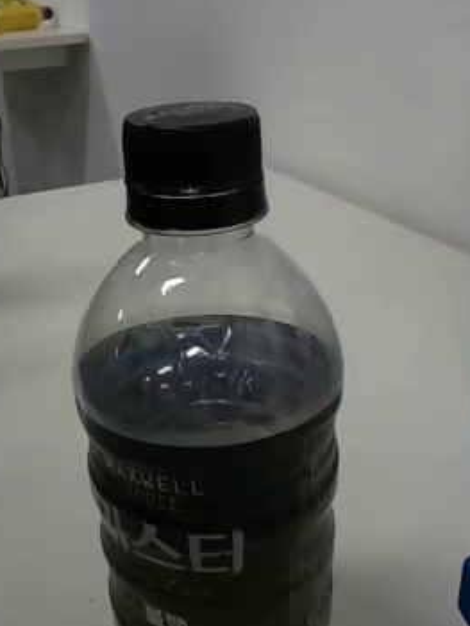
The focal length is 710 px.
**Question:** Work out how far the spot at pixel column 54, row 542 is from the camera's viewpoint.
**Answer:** I'd estimate 29.0 centimetres.

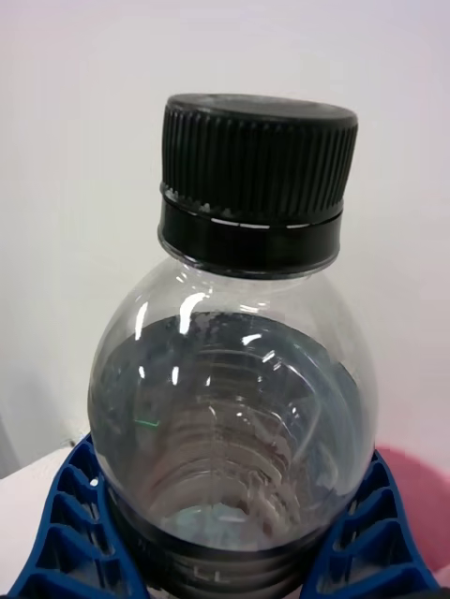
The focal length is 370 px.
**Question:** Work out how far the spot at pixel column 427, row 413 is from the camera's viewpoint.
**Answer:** I'd estimate 32.5 centimetres.

